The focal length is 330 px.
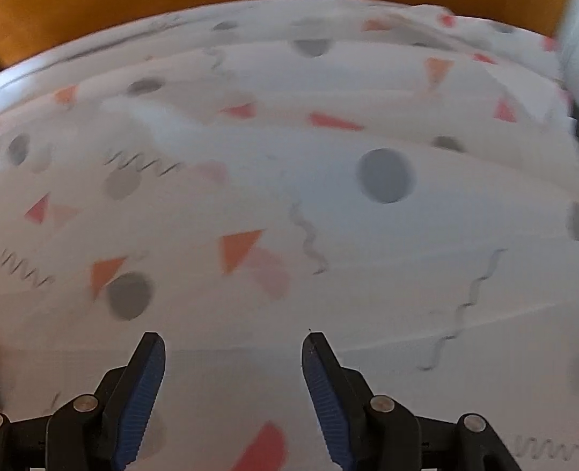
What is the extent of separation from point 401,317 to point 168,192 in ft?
0.530

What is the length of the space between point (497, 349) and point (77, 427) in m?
0.199

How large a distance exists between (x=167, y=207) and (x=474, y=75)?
266 millimetres

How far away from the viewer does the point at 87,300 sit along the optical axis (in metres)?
0.170

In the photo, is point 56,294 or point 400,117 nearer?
point 56,294

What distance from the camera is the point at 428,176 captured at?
16.8 cm

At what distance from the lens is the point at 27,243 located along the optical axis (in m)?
0.189

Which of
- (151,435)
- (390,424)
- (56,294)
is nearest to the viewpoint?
(390,424)

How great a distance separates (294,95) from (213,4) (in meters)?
0.168

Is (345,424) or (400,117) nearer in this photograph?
(345,424)

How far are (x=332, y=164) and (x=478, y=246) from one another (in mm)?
99

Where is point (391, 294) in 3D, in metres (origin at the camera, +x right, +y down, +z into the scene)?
(0.056, 0.031, 0.172)

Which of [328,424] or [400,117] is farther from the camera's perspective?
[400,117]

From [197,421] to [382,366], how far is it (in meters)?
0.099

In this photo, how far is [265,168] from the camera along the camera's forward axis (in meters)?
0.199

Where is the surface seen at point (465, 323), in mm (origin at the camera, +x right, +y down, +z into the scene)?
(101, 47, 162)

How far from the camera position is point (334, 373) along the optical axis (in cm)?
8.8

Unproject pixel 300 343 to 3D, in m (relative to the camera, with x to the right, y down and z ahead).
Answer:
(0.007, 0.055, 0.162)

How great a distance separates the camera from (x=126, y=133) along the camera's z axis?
0.226 meters

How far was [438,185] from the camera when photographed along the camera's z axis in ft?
0.550

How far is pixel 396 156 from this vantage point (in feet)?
0.556

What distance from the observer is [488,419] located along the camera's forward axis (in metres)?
0.140

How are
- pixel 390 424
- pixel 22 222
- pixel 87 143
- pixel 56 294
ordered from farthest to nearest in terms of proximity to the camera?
pixel 87 143 → pixel 22 222 → pixel 56 294 → pixel 390 424
